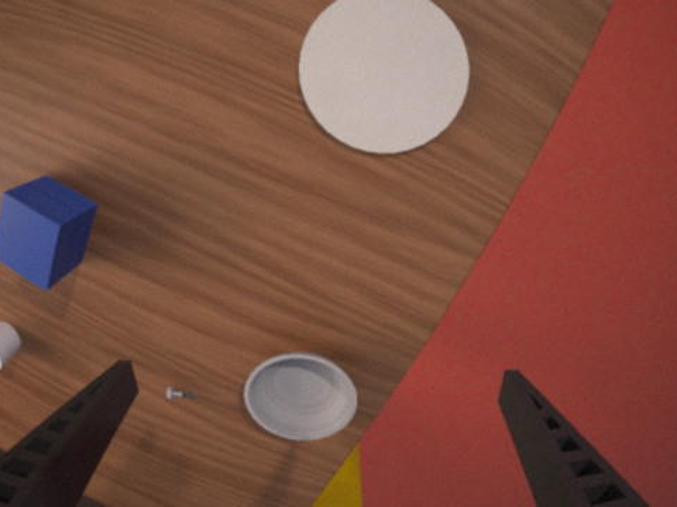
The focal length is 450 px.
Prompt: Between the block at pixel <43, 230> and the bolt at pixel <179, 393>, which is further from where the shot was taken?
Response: bolt

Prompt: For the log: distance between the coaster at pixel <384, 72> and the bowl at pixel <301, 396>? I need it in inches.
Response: 9.1

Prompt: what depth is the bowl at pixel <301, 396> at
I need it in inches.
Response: 12.5

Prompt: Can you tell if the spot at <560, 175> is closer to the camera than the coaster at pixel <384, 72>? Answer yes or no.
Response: no

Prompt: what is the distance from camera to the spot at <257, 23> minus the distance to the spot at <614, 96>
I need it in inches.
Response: -31.3

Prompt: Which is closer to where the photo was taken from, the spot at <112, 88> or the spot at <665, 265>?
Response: spot at <112, 88>

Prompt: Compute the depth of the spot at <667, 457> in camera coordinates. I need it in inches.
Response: 61.8

